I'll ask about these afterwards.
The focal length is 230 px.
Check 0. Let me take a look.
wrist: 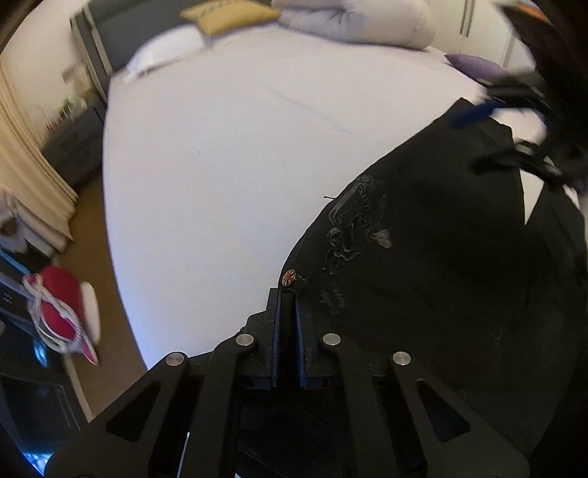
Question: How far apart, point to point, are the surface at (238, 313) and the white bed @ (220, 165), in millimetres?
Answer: 184 mm

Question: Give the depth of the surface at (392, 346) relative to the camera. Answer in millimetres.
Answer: 151 mm

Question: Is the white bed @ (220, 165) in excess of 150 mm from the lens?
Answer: yep

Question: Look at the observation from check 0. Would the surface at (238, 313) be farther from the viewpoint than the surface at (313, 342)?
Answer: yep

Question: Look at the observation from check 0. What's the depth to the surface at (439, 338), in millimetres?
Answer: 153 mm

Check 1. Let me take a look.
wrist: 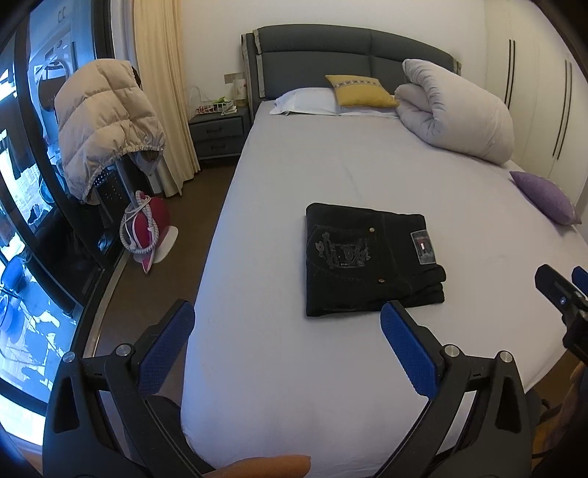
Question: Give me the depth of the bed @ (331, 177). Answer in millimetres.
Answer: 619 mm

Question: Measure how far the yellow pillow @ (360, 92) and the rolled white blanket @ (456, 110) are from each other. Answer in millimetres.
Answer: 630 mm

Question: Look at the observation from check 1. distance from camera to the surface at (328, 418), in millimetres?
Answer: 211 mm

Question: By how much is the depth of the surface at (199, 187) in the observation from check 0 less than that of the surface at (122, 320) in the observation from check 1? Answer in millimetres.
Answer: 623 mm

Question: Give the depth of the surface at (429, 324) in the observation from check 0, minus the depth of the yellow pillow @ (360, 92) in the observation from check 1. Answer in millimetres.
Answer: -948 mm

